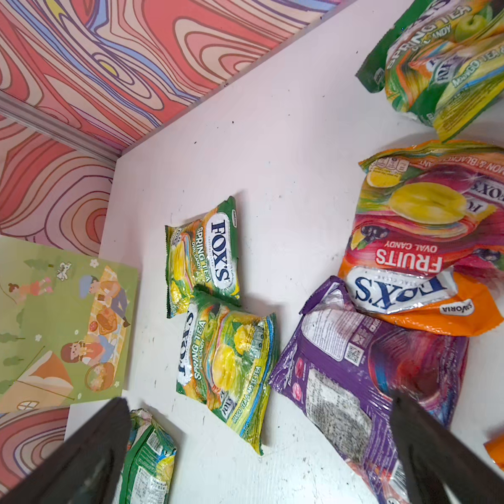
**Question:** Suppose the image is mirrored across its horizontal midline. Is the purple packet at (351,358) then right or left of centre?
**Answer:** right

**Question:** From the viewpoint of someone standing in front of the camera but facing away from the lens, on which side, left or right, does the green packet at (200,244) sit relative to the purple packet at (351,358)?
**Answer:** left

**Question:** Which edge of the image, right or left, is the green packet at (200,244) closer to than the gripper is?
**Answer:** left

**Question:** If the camera's view of one object were obstructed by the other after lining them up, which would be getting obstructed, the green packet at (200,244) or the purple packet at (351,358)?
**Answer:** the green packet

